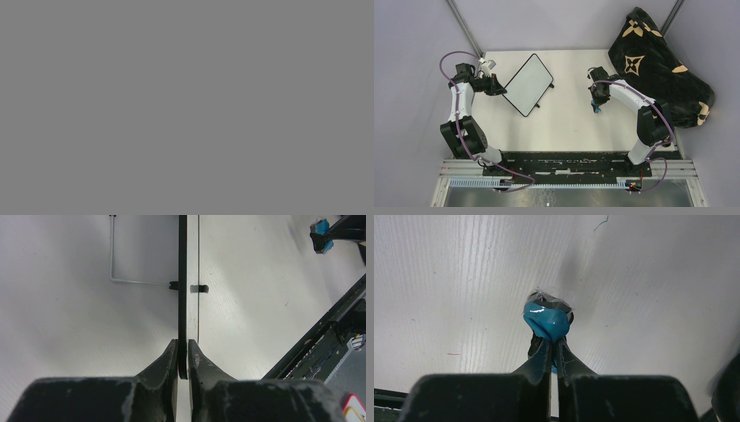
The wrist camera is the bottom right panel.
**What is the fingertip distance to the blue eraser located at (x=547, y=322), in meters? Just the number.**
0.027

